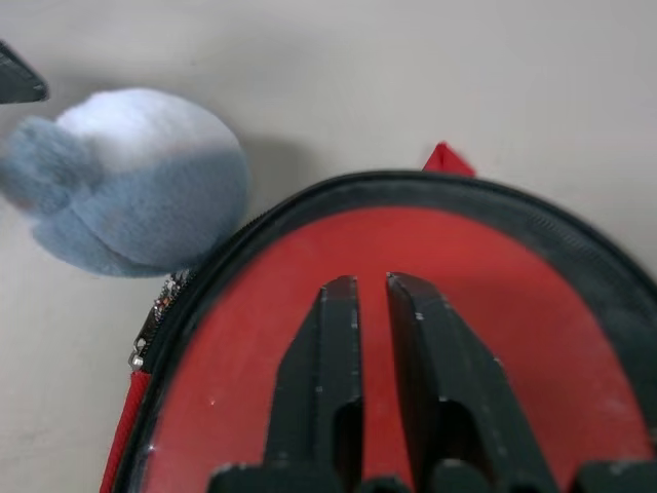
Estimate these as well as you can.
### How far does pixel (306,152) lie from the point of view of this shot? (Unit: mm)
Around 194 millimetres.

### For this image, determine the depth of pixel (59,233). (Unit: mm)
Pixel (59,233) sits about 125 millimetres away.

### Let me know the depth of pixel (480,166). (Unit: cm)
About 17.5 centimetres from the camera.

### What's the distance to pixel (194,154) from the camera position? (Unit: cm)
13.5 centimetres or so.

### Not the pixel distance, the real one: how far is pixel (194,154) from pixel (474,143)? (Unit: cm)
About 12.0 centimetres, straight-line.

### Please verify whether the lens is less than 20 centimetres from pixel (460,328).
Yes

